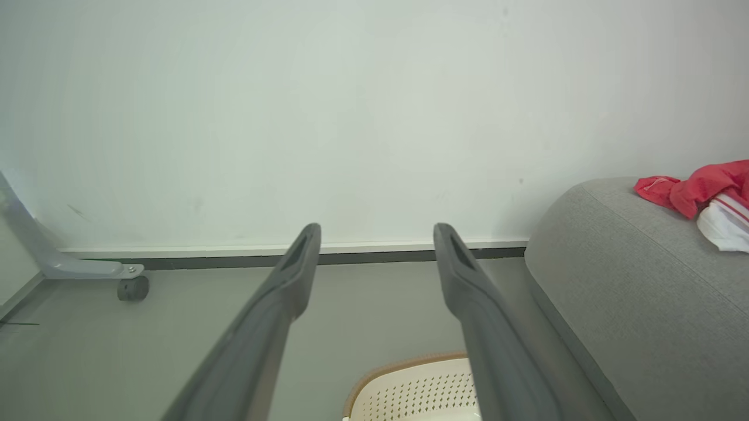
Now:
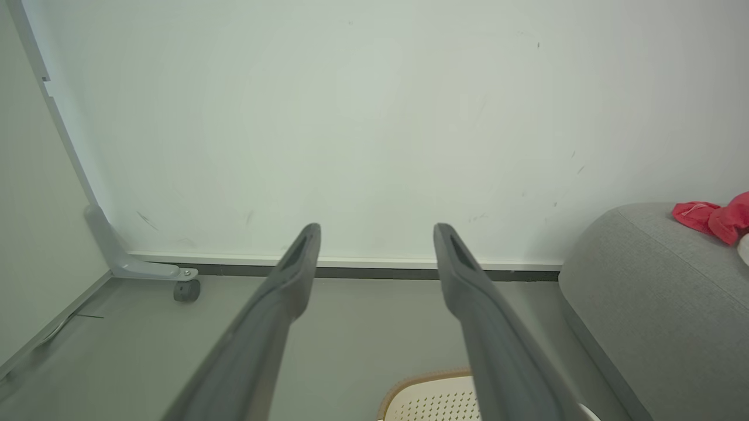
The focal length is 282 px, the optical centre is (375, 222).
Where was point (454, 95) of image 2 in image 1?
[418, 65]
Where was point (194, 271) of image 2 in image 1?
[140, 267]
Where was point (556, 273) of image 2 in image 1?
[522, 249]
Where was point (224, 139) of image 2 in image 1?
[160, 116]
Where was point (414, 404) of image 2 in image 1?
[383, 394]
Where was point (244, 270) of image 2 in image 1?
[198, 262]
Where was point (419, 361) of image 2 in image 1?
[388, 346]
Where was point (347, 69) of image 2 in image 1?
[297, 34]
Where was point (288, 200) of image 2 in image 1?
[240, 184]
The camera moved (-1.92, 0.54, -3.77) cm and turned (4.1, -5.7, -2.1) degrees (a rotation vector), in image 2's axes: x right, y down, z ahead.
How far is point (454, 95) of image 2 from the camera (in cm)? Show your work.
Same point in image 1: (418, 65)
Lens distortion: small
Without the rotation = (418, 65) rotated by (-4.1, 5.7, 2.1) degrees = (450, 90)
Shift in y = 90 − 95 = -5 px, too small to triangulate
Depth by eye ≈ 57.1 cm
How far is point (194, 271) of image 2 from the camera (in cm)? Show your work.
Same point in image 1: (140, 267)
Lens distortion: too large to triangulate
Depth by eye ≈ 69.9 cm
